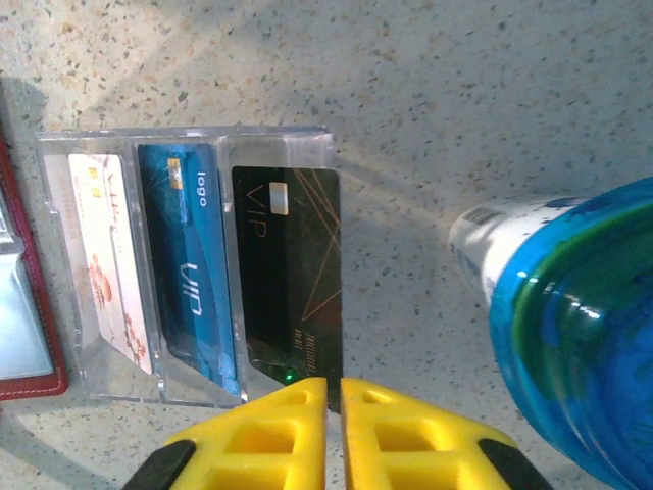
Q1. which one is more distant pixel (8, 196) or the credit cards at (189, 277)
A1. Pixel (8, 196) is the farther one.

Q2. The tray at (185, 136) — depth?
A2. The tray at (185, 136) sits about 13.6 cm away.

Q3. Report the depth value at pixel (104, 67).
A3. About 16.9 cm.

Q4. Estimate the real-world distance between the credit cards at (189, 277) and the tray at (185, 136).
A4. Just about 5.1 cm.

